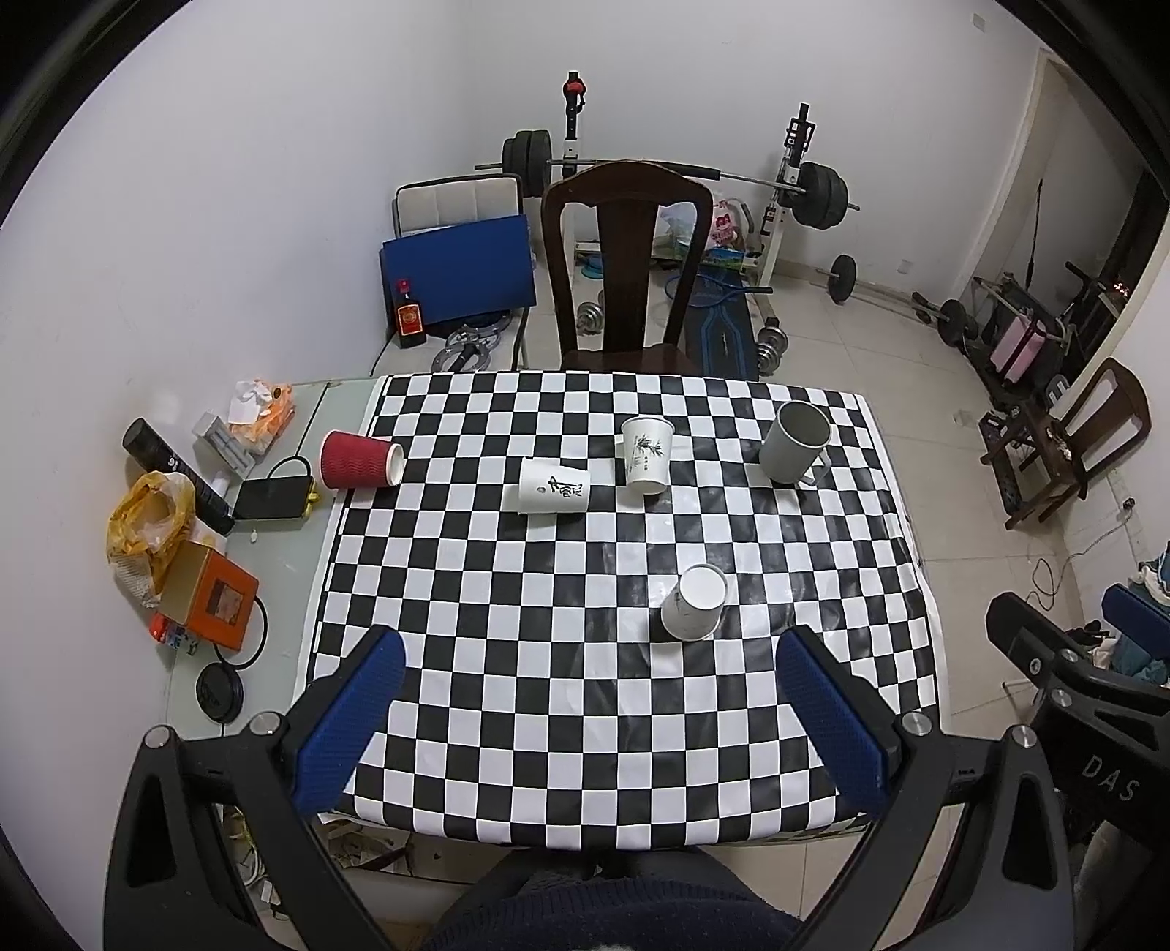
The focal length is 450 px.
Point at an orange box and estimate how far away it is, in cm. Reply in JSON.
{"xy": [209, 595], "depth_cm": 41.7}
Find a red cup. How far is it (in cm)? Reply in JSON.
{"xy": [355, 460], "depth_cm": 55.9}
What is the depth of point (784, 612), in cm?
52.0
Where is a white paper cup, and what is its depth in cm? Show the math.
Location: (648, 437)
Endpoints: (647, 415), (647, 494)
Size in the image = 494 - 415 = 79 px
Physical size ≈ 10.3 cm
Distance from the camera = focal length * physical size / size in the image = 450 * 10.3 / 79 = 58.7 cm
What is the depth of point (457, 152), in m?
1.450
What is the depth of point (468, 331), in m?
1.231
